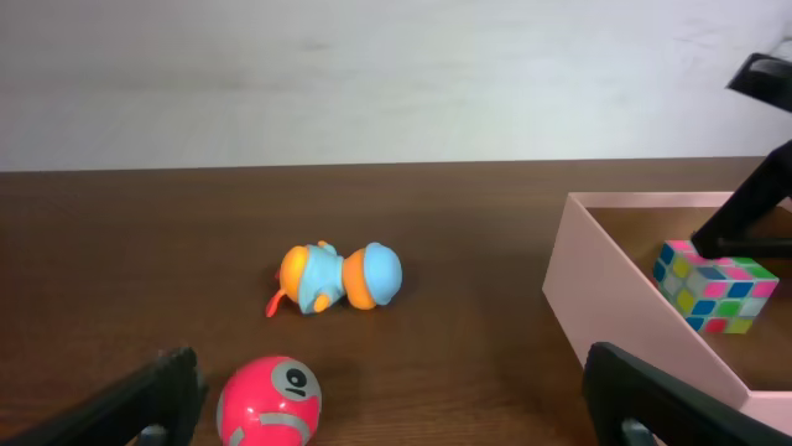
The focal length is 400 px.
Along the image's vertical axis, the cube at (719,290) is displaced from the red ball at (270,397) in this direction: up.
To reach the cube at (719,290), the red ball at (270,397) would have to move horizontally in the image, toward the right.
